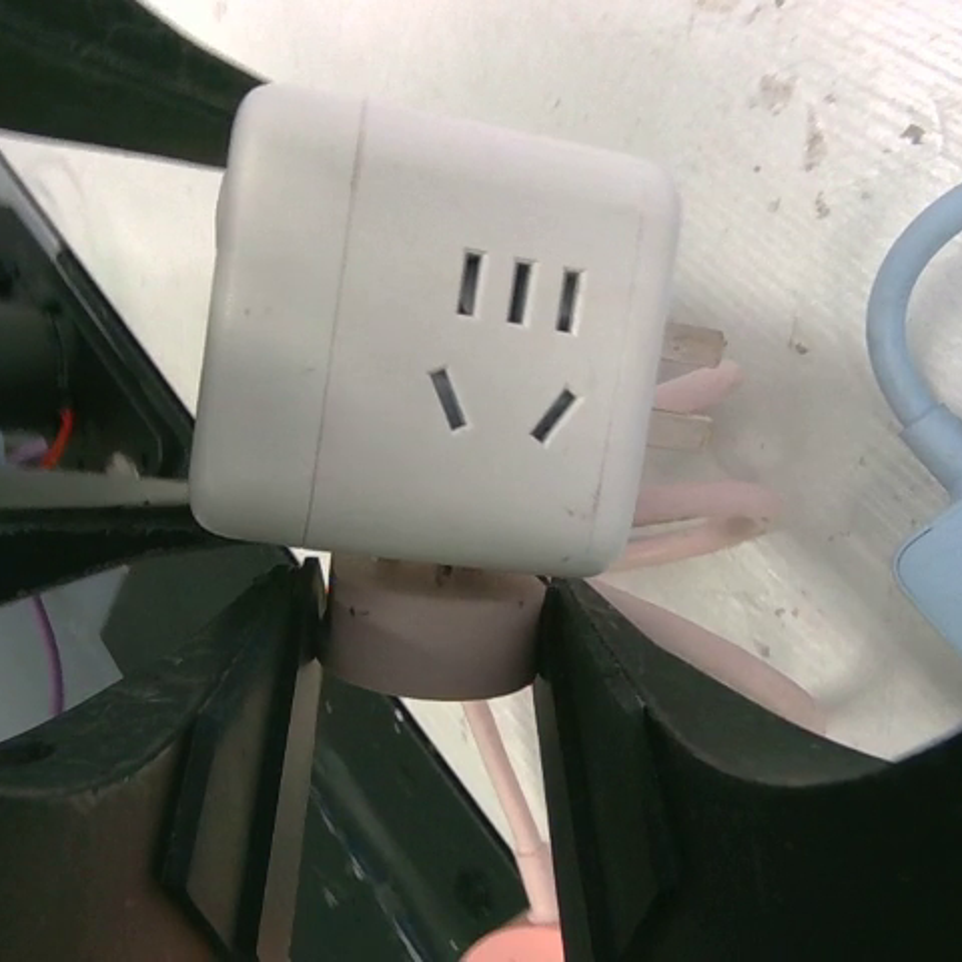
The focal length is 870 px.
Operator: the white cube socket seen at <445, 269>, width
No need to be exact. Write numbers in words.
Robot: Six centimetres
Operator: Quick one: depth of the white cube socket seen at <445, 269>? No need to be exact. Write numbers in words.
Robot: Ten centimetres
